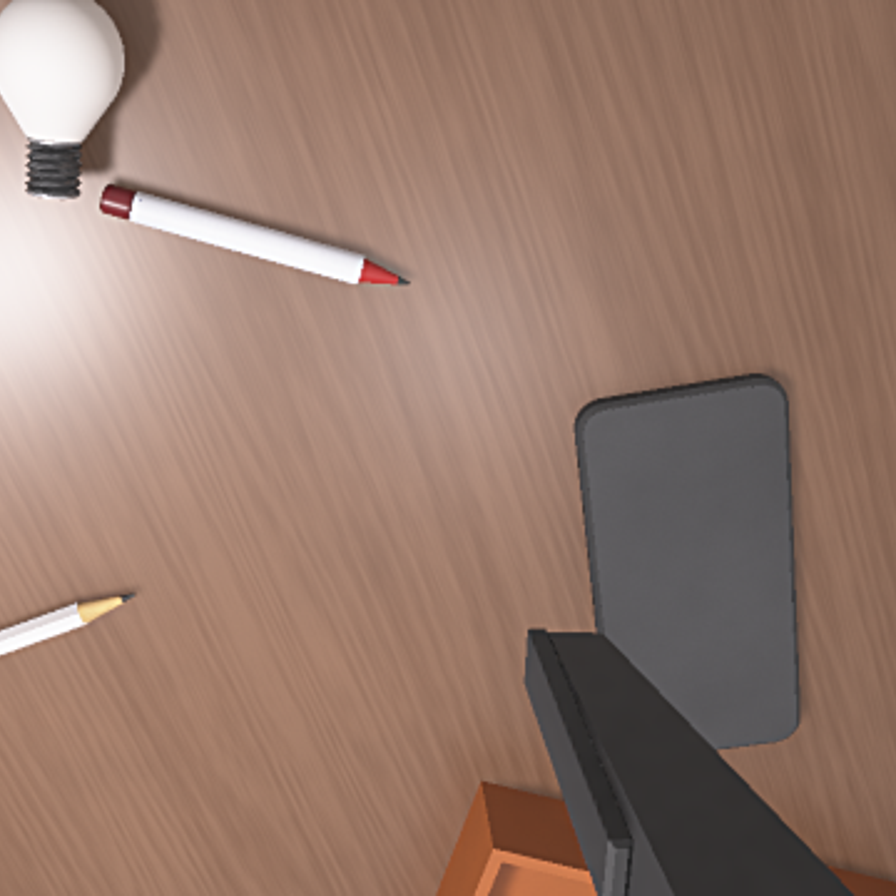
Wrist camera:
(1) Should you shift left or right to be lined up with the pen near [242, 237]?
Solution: Right.
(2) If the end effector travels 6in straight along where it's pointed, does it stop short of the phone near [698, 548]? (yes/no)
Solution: Yes.
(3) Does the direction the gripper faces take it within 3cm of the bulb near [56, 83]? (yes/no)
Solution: No.
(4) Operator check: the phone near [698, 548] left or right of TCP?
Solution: Right.
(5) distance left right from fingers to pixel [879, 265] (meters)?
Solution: Right 0.214m.
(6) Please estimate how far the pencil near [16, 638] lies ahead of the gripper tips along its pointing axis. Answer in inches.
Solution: Approx. 10.7in.
